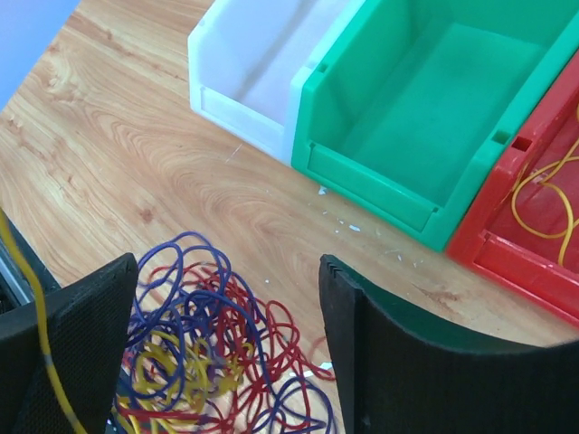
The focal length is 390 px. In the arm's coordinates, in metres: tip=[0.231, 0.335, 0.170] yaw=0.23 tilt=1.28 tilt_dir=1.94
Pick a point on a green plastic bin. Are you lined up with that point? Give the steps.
Green plastic bin: at (430, 80)
Going straight down, the gripper lands at: (324, 315)
Error right in the image ≈ 0.098 m
Error up in the image ≈ 0.171 m
Image right, in the arm's axes = (cos(yaw), sin(yaw)) = (cos(0.23), sin(0.23)) = (0.974, 0.228)
Image up, in the arm's axes = (-sin(yaw), cos(yaw)) = (-0.228, 0.974)
Move = error right × image right + error up × image up = 0.098 × (0.974, 0.228) + 0.171 × (-0.228, 0.974) = (0.056, 0.189) m
New position = tip + move = (0.231, 0.335) + (0.056, 0.189) = (0.287, 0.524) m
Distance to move = √(0.056² + 0.189²) = 0.197 m
Lined up (within 0.02 m)? 0.197 ≥ 0.02, so no
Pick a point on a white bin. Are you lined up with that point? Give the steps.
White bin: at (262, 41)
Going straight down, the gripper lands at: (324, 315)
Error right in the image ≈ -0.037 m
Error up in the image ≈ 0.259 m
Image right, in the arm's axes = (cos(yaw), sin(yaw)) = (cos(0.23), sin(0.23)) = (0.974, 0.228)
Image up, in the arm's axes = (-sin(yaw), cos(yaw)) = (-0.228, 0.974)
Move = error right × image right + error up × image up = -0.037 × (0.974, 0.228) + 0.259 × (-0.228, 0.974) = (-0.095, 0.244) m
New position = tip + move = (0.231, 0.335) + (-0.095, 0.244) = (0.136, 0.579) m
Distance to move = √((-0.095)² + 0.244²) = 0.262 m
Lined up (within 0.02 m)? 0.262 ≥ 0.02, so no
